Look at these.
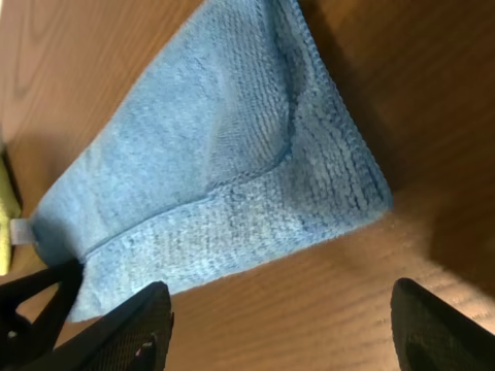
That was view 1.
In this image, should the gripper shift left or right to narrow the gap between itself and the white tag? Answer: Left.
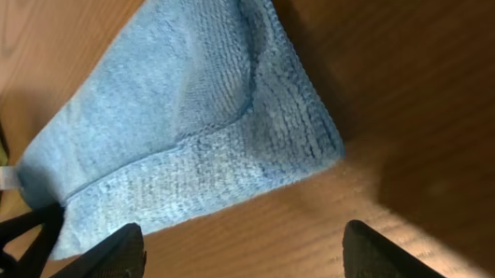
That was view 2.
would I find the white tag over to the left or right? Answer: Left.
